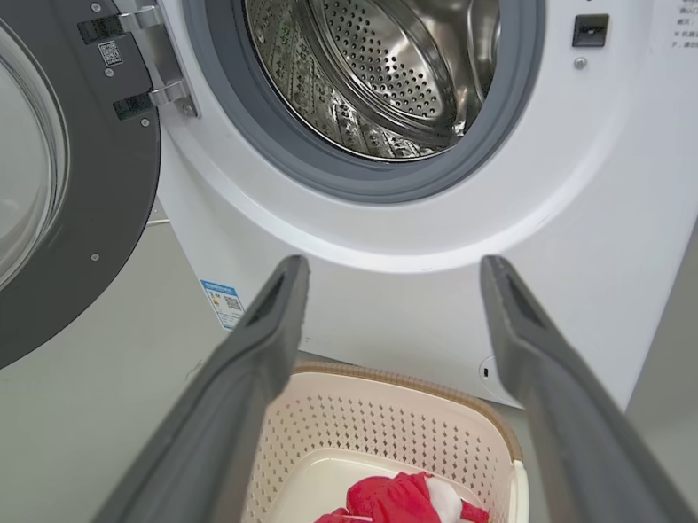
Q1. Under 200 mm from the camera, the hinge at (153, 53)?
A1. no

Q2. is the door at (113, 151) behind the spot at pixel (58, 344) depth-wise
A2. no

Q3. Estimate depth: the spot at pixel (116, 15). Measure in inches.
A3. ~16 in

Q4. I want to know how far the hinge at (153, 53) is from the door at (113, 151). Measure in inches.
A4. ~4 in

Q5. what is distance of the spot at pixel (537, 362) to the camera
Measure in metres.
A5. ~0.08 m

